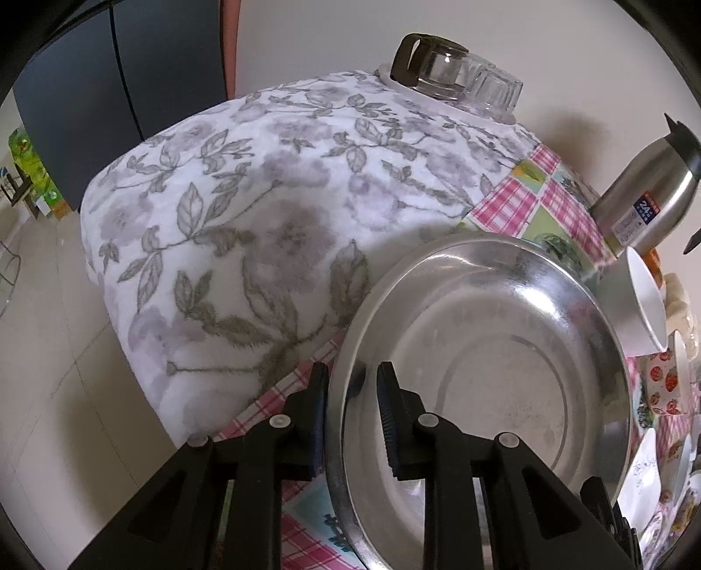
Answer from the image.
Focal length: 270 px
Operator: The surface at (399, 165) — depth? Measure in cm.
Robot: Roughly 22.9 cm.
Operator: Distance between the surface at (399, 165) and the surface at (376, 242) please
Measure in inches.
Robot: Estimated: 4.1 in.
